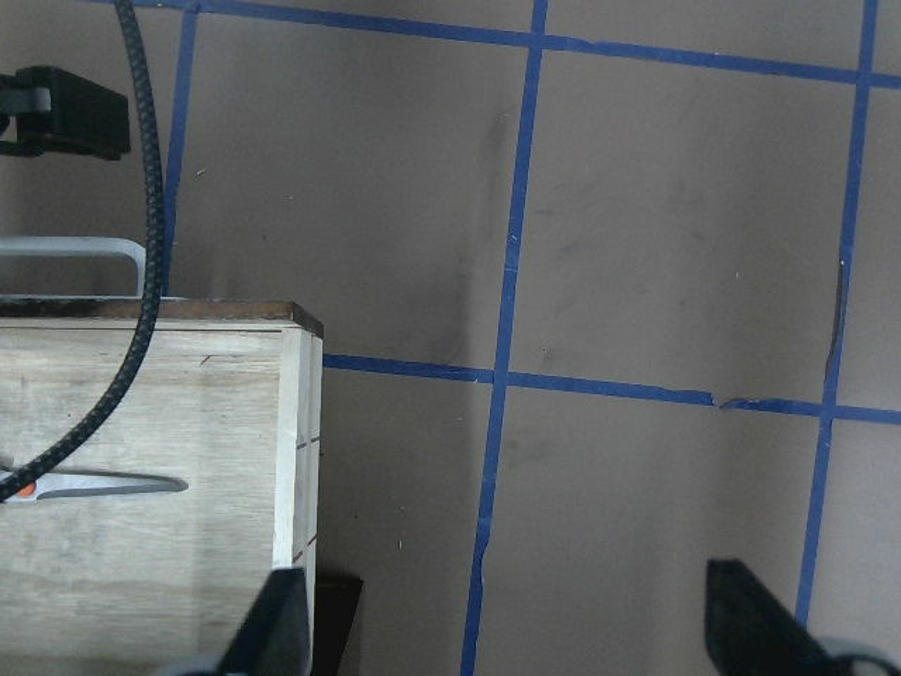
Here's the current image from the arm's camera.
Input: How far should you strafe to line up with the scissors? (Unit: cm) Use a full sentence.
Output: The arm's lateral step to align the jaws with the scissors is 22.2 centimeters left.
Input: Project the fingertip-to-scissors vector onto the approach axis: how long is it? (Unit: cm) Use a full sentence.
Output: The approach depth from the fingertips to the scissors is about 17.8 centimeters.
